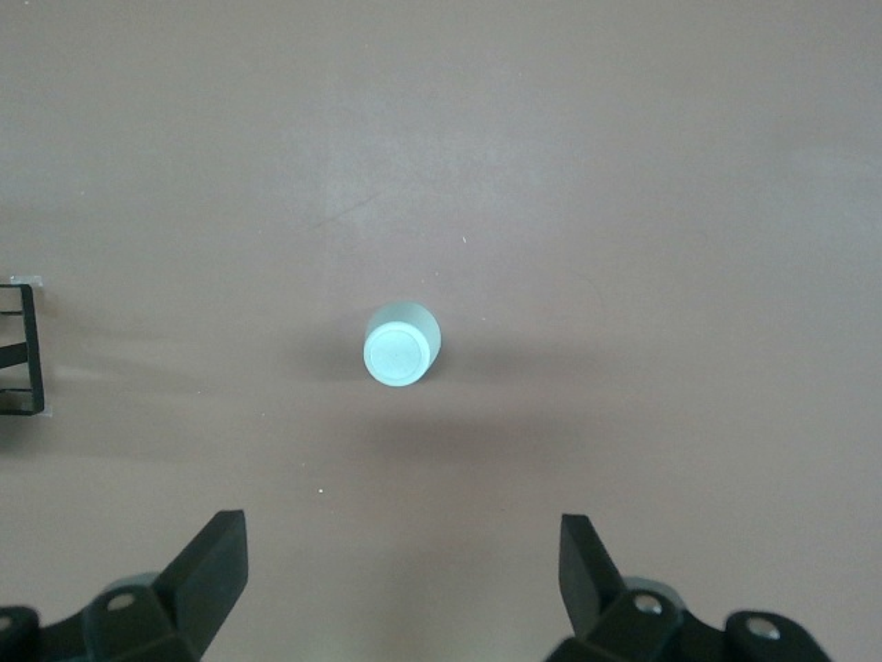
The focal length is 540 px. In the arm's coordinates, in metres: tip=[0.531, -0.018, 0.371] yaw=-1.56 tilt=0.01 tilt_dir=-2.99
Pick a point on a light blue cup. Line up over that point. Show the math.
Light blue cup: at (403, 338)
Where the gripper would land: (427, 360)
Offset right in the image: about -0.020 m
Offset up in the image: about 0.019 m
Image right, in the arm's axes = (cos(yaw), sin(yaw)) = (cos(-1.56), sin(-1.56)) = (0.011, -1.000)
Image up, in the arm's axes = (-sin(yaw), cos(yaw)) = (1.000, 0.011)
Move = offset right * image right + offset up * image up = -0.020 * (0.011, -1.000) + 0.019 * (1.000, 0.011) = (0.019, 0.020) m
Target = tip + move = (0.531, -0.018) + (0.019, 0.020) = (0.550, 0.002) m
Length of the move = sqrt(0.019^2 + 0.020^2) = 0.028 m
Lined up before moving (within 0.02 m)? 0.028 >= 0.02, so no
